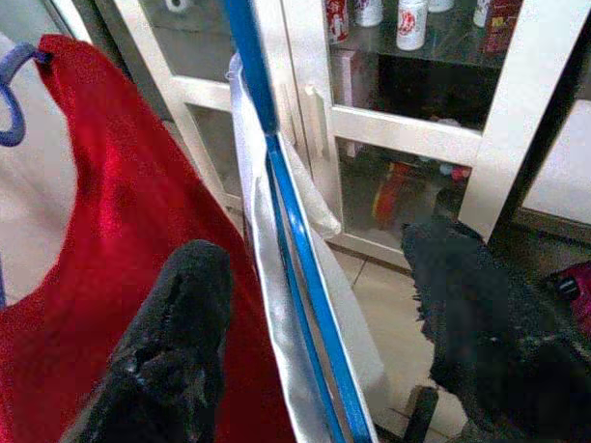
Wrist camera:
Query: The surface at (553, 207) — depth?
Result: About 62.7 cm
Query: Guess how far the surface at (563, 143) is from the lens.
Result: About 52.8 cm
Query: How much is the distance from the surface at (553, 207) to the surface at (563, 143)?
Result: About 13.9 cm
